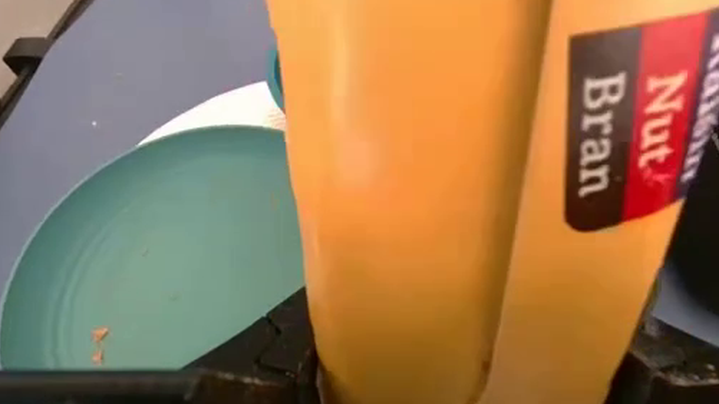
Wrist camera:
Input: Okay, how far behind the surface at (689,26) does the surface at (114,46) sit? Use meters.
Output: 0.420 m
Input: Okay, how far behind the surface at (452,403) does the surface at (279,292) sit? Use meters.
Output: 0.271 m
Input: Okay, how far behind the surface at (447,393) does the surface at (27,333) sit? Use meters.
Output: 0.230 m
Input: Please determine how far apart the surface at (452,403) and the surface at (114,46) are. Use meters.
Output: 0.502 m
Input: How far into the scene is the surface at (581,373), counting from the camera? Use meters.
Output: 0.059 m
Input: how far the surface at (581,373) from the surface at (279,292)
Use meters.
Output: 0.290 m
